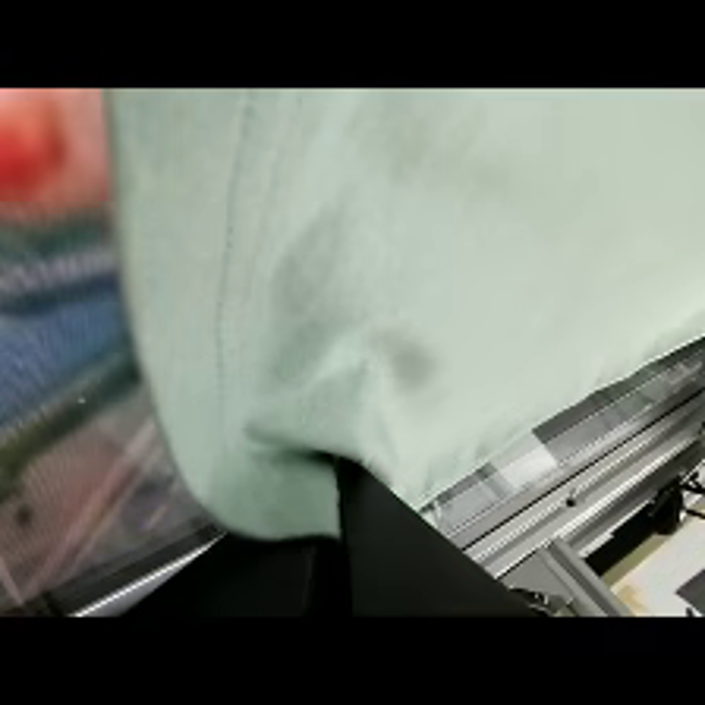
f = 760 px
the surface at 483,552 camera distance:
40.2 centimeters
depth to the surface at 561,552:
41.7 centimeters
depth to the surface at 558,564:
41.3 centimeters
the surface at 558,577 depth:
40.8 centimeters
the surface at 546,533 distance to camera:
42.2 centimeters
